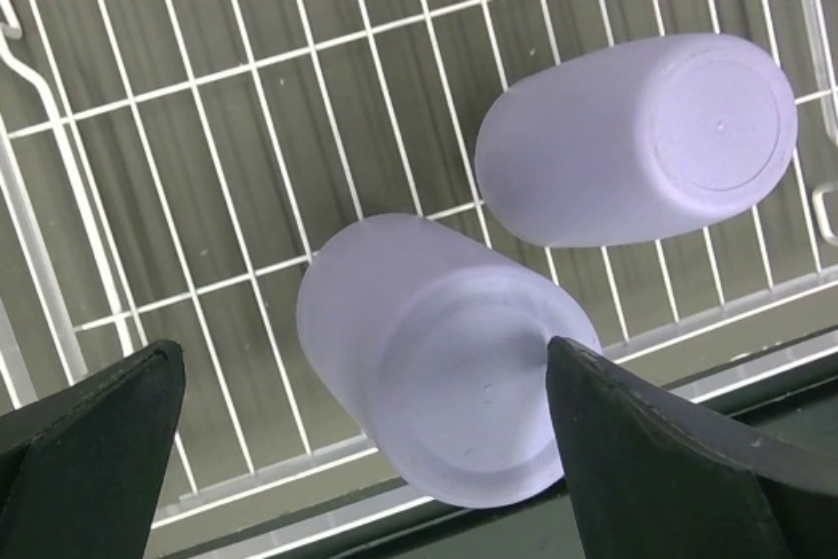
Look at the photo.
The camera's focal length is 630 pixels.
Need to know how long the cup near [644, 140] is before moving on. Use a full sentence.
The span of the cup near [644, 140] along its longest direction is 118 mm.

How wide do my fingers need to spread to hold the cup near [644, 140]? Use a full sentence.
Edge to edge, the cup near [644, 140] spans 62 mm.

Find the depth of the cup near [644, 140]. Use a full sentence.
The distance between the camera and the cup near [644, 140] comes out to 175 mm.

